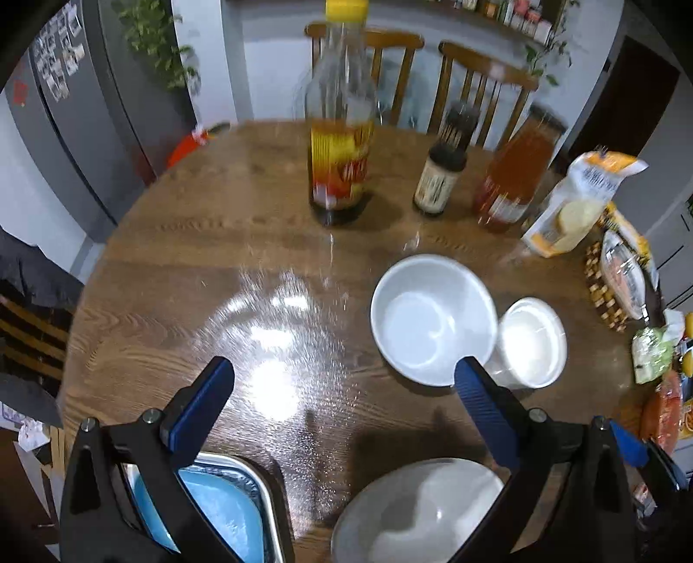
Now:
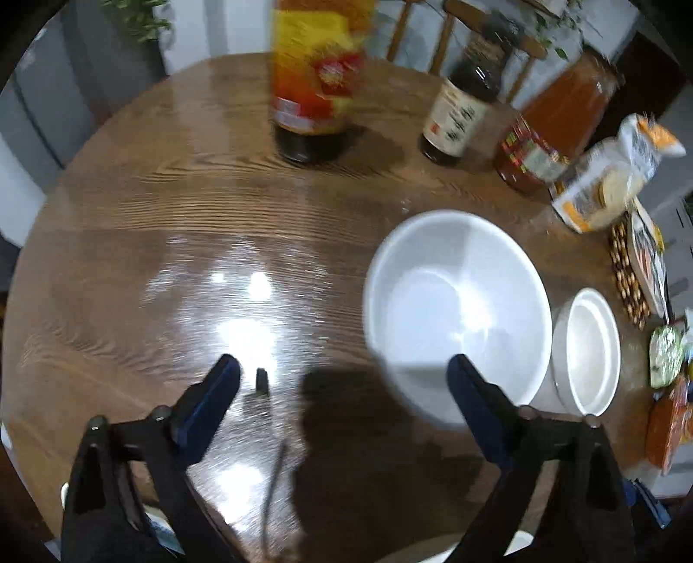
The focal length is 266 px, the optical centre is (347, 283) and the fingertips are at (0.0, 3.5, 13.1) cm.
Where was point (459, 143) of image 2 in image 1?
[439, 202]
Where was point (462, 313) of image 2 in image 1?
[436, 322]
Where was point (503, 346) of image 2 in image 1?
[462, 343]
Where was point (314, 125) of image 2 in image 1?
[337, 202]
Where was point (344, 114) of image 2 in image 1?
[356, 193]
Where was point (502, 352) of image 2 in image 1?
[461, 347]
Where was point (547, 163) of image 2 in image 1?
[511, 207]
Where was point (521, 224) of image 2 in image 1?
[492, 257]
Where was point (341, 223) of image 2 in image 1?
[357, 265]
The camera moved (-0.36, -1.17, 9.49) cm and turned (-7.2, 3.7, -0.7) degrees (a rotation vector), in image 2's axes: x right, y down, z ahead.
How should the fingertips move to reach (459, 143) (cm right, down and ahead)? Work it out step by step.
In image 1: (439, 202)
Lens distortion: too large to triangulate
Depth by eye ≈ 19.1 cm
Right of the camera ≈ 9.6 cm
Down from the camera ≈ -12.0 cm
From the fingertips = (right, down, depth) − fingertips = (9.6, -12.0, 19.1) − (0.0, 3.5, 13.1) = (9.6, -15.5, 6.0) cm
Between the fingers? no
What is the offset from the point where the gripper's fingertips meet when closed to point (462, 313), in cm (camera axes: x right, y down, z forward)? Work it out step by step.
In image 1: (436, 322)
Lens distortion: small
Corrected for the turn = (436, 322) rotated by (7.2, -3.7, 0.7) degrees = (416, 289)
Parallax in x = 416 − 462 = -46 px
Pixels from centre = 416 − 347 = 69 px
Depth = (focal length × move right − pixels from centre × move ahead) ÷ parallax = (266 × (-0.36) − 69 × 9.49) ÷ (-46) = (-95.76 − 654.81) ÷ (-46) = -750.57 ÷ (-46) = 16.3 cm
Right of the camera ≈ 7.6 cm
Down from the camera ≈ 2.0 cm
From the fingertips = (right, down, depth) − fingertips = (7.6, 2.0, 16.3) − (0.0, 3.5, 13.1) = (7.6, -1.5, 3.2) cm
Between the fingers? no
